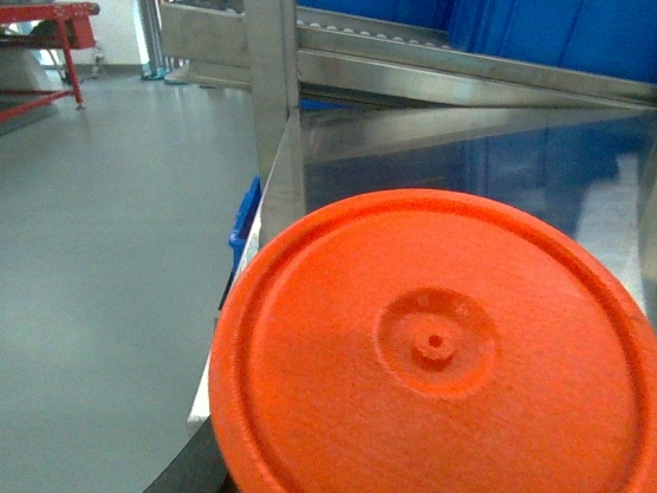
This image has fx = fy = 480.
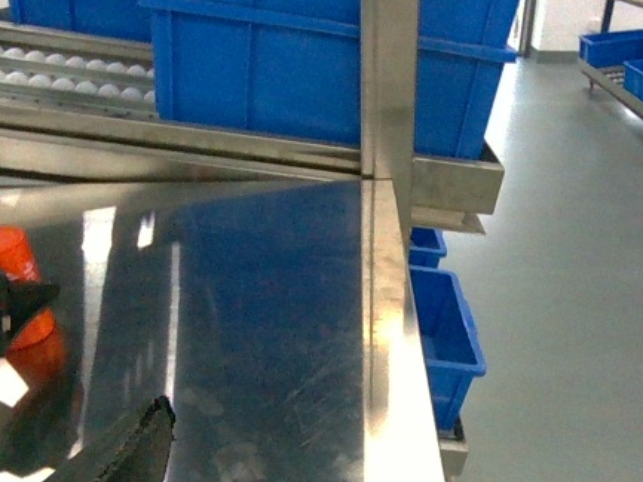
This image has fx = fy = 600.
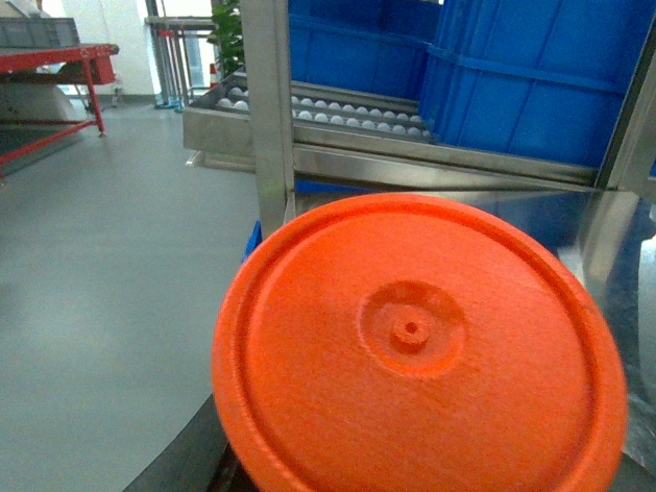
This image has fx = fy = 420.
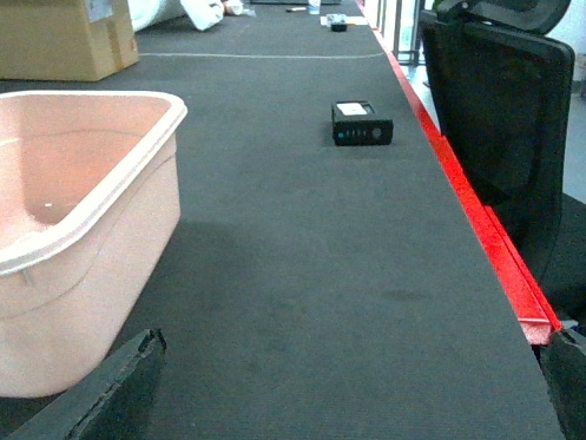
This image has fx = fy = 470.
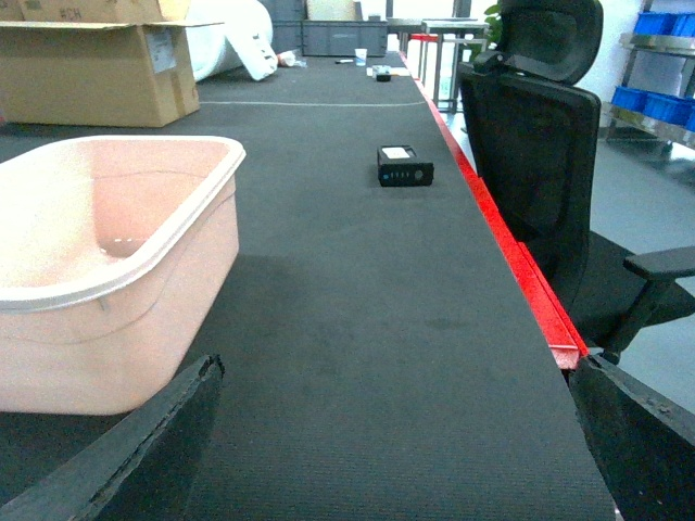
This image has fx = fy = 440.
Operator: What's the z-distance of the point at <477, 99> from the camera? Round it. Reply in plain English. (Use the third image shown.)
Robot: I'd say 30 inches.
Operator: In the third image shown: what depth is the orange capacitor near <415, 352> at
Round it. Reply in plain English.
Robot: Around 3 inches.
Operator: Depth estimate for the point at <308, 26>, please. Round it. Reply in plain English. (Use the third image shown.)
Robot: Estimated at 42 inches.
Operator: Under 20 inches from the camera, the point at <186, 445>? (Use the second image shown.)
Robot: yes
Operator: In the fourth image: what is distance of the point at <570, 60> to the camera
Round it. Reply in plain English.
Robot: Looks like 29 inches.
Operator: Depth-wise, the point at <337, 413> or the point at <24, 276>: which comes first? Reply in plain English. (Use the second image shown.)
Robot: The point at <337, 413>, I think.
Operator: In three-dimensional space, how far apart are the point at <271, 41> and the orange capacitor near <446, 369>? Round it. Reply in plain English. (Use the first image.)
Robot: That's roughly 26 inches.
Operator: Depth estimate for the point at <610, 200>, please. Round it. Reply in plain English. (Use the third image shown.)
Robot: 28 inches or so.
